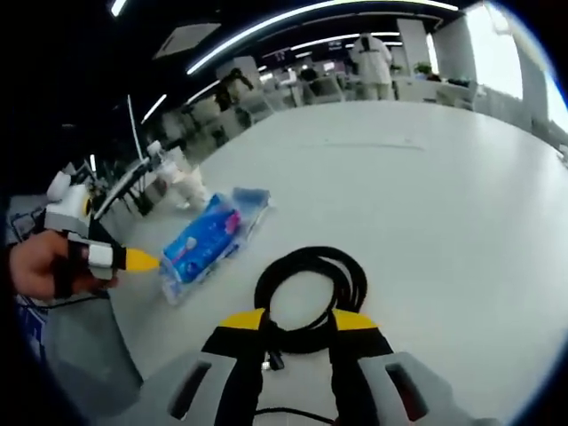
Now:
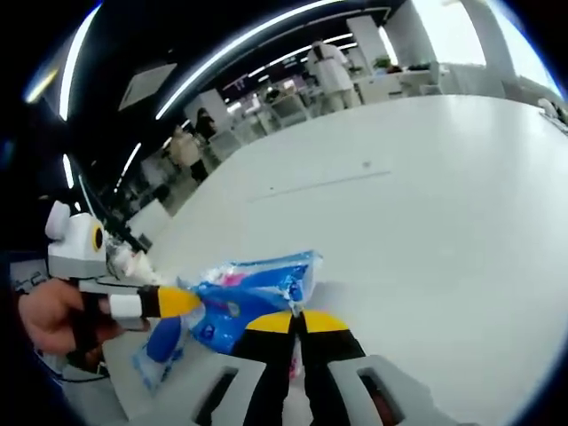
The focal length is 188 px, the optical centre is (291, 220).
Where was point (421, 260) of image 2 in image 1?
[447, 198]
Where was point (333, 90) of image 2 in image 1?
[371, 82]
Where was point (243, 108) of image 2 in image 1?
[277, 79]
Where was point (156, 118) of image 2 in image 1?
[187, 73]
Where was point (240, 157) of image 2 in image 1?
[282, 118]
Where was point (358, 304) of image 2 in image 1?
[409, 213]
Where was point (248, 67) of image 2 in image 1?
[290, 41]
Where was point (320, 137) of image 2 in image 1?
[365, 115]
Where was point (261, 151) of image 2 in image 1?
[305, 116]
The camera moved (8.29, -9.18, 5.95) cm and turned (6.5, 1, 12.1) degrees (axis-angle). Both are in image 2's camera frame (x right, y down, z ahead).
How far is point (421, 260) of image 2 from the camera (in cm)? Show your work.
In image 1: (447, 198)
Lens distortion: too large to triangulate
Depth ≈ 14.8 cm
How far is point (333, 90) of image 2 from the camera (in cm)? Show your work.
In image 1: (371, 82)
Lens distortion: too large to triangulate
Depth ≈ 196.8 cm
